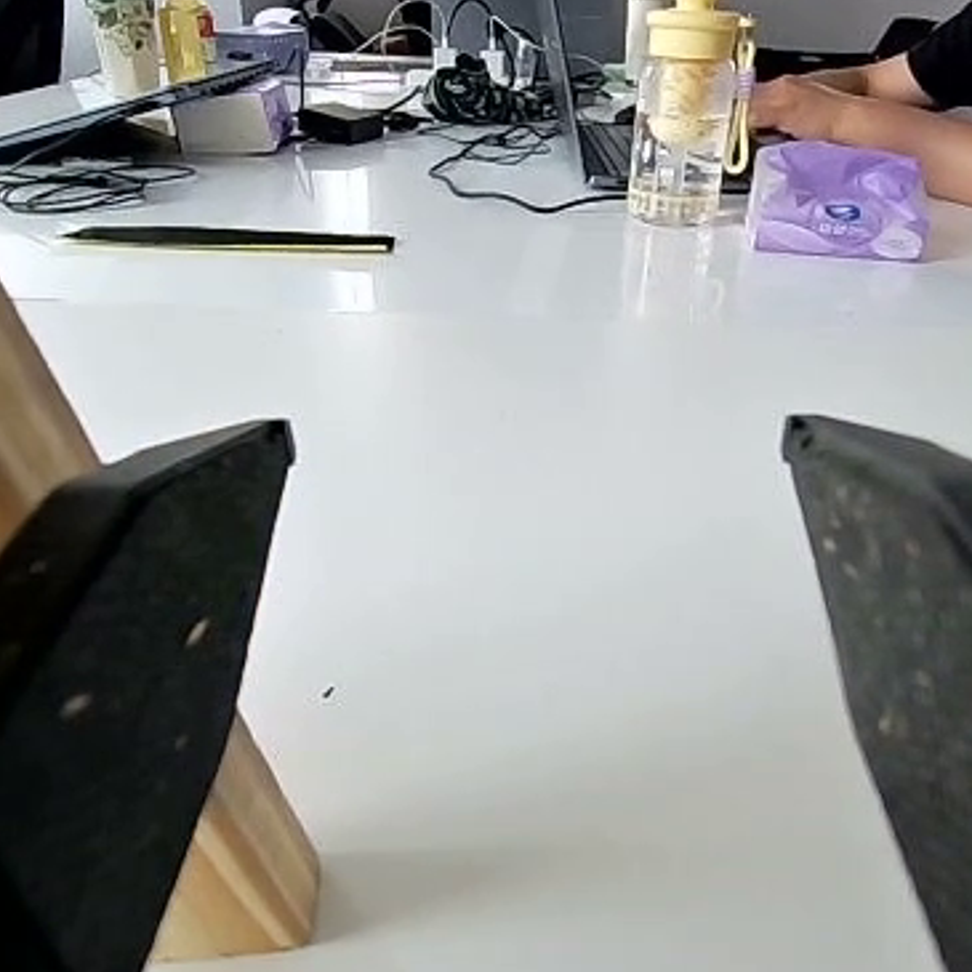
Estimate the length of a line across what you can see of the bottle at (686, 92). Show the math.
Real size ≈ 7.3 cm
Opposite edges: (639, 87), (735, 99)
Size in the image = √((735 - 639)² + (99 - 87)²) = 97 px
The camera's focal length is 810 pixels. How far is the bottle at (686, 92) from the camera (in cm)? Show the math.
Depth = focal length × real size / size in the image = 810 × 7.3 / 97 = 61.0 cm
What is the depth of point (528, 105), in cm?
105.8
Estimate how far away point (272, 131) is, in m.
0.816
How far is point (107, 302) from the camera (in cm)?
44.2
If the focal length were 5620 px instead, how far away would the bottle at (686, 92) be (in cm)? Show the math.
Depth = focal length × real size / size in the image = 5620 × 7.3 / 97 = 422.9 cm
